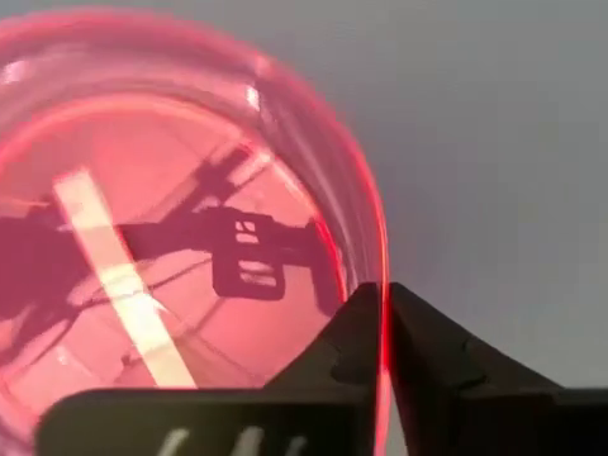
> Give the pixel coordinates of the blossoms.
Not in this picture
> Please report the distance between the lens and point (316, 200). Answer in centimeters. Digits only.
12.8
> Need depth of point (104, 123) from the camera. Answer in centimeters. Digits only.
12.9
